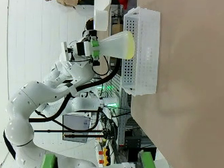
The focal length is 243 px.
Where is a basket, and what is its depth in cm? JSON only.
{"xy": [143, 52], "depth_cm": 75.4}
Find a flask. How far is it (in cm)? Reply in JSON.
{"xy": [116, 46], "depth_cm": 82.4}
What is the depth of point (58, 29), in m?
3.978
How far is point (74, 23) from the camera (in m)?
4.018
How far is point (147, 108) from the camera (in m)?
0.868
